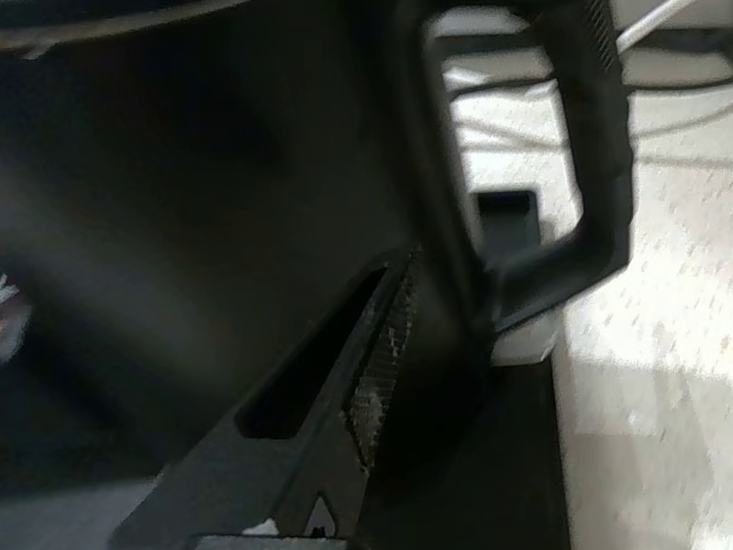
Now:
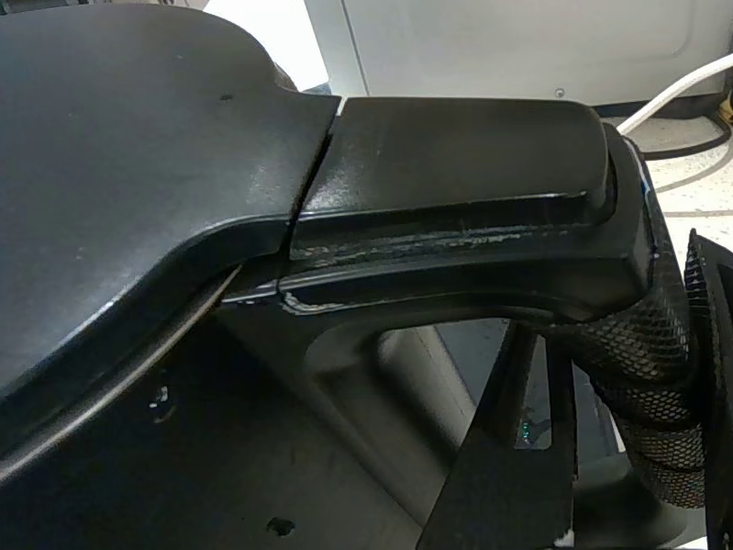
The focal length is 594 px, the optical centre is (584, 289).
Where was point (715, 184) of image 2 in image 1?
[722, 130]
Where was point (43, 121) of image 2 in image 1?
out of view
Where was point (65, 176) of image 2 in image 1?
out of view
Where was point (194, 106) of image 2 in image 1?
out of view
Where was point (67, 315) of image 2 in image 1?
out of view
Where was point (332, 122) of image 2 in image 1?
out of view
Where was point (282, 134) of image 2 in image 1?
out of view
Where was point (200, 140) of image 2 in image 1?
out of view
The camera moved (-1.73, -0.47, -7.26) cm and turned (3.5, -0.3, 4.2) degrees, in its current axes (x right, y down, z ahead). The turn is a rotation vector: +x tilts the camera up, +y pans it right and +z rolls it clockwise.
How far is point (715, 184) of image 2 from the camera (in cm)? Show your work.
In image 1: (722, 130)
Lens distortion: small
Corrected for the turn = (722, 130) rotated by (-3.5, 0.3, -4.2) degrees = (713, 159)
Parallax in y = 159 − 184 = -25 px
Pixels from centre = 159 − 289 = -130 px
Depth = (focal length × move down − pixels from centre × move ahead) / parallax = (594 × (-0.47) − (-130) × (-7.26)) / (-25) = (-279.18 − 943.8) / (-25) = -1222.98 / (-25) = 48.9 cm
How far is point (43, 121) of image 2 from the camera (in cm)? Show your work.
In image 1: out of view, so can't triangulate
Depth ≈ 8.6 cm
